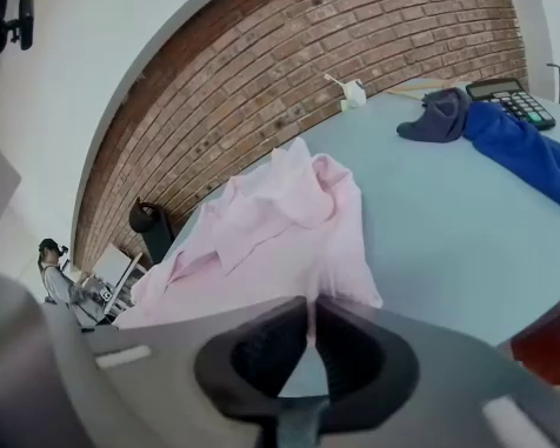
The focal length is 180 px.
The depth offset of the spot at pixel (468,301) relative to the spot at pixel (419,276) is -3.8 centimetres.
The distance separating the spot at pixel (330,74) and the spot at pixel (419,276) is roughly 76.1 centimetres.
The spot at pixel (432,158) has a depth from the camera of 17.8 centimetres.
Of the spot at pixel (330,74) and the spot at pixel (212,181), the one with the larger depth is the spot at pixel (212,181).
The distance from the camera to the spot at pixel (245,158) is 81.9 centimetres.
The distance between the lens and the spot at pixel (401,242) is 14.5 centimetres.
